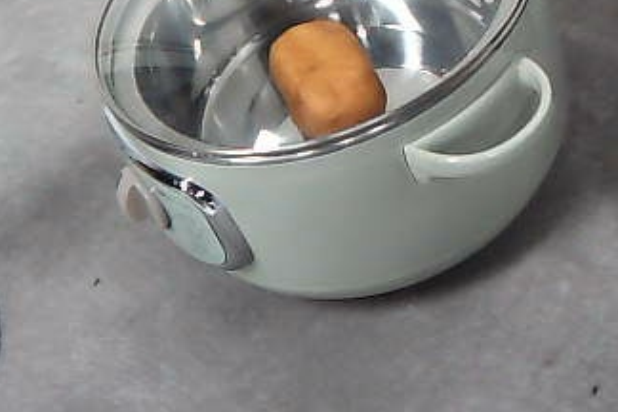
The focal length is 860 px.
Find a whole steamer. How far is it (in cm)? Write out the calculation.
Pixel: (346, 220)
Endpoints: (109, 121), (554, 32)
Apparent size = sqrt((554 - 109)^2 + (121 - 32)^2) = 454 px
Real size: about 22.7 cm
Depth = focal length * real size / apparent size = 860 * 22.7 / 454 = 43.0 cm
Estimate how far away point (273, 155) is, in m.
0.38
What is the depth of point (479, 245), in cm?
43.8
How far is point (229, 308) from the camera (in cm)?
49.5
